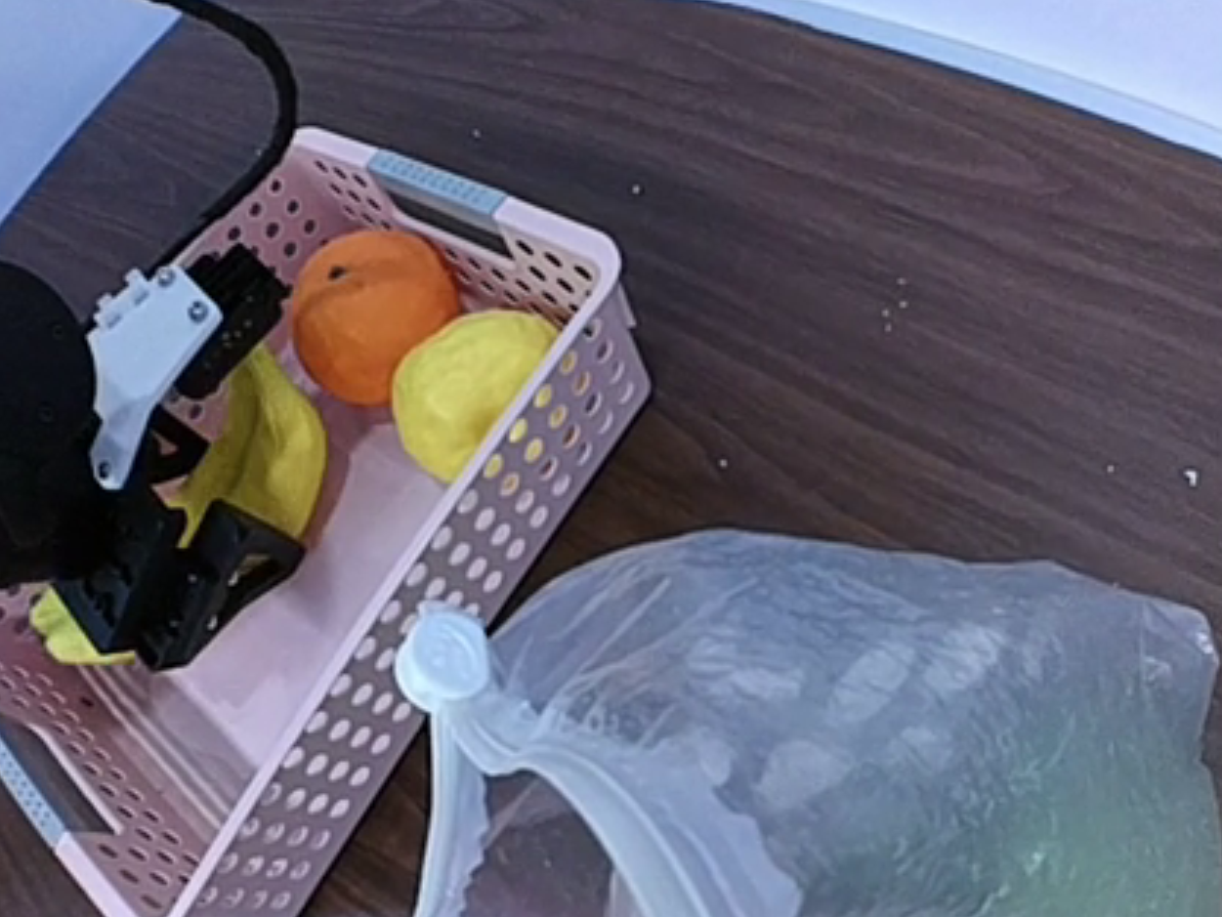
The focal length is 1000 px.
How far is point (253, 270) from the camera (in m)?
0.308
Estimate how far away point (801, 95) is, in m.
0.463
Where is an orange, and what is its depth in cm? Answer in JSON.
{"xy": [376, 294], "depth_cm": 38.1}
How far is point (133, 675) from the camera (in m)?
0.402
